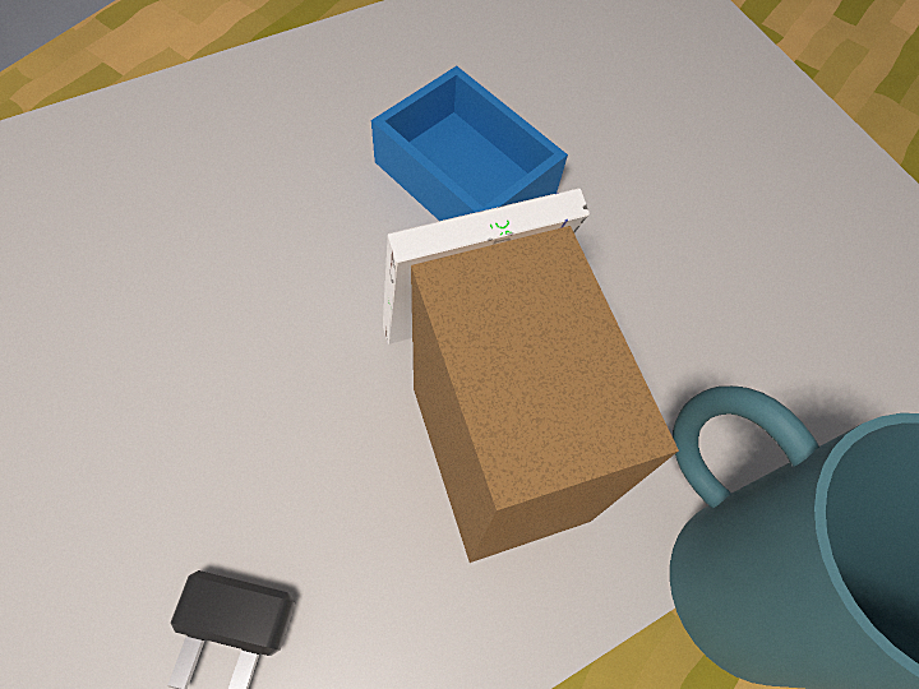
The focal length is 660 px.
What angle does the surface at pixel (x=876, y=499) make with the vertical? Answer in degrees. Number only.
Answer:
0
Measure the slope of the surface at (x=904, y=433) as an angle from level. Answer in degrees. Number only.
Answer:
90
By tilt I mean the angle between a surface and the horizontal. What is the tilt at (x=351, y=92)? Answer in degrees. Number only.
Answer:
0
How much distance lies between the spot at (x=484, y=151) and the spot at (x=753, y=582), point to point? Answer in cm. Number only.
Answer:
25.6
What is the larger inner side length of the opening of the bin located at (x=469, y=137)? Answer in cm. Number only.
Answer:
7.3
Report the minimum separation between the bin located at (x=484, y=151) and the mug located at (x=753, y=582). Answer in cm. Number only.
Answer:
12.8
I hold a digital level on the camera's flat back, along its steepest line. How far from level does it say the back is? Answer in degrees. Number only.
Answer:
26
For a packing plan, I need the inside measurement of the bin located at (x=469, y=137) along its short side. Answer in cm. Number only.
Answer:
5.1
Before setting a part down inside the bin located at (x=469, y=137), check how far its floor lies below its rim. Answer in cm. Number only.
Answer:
2.7
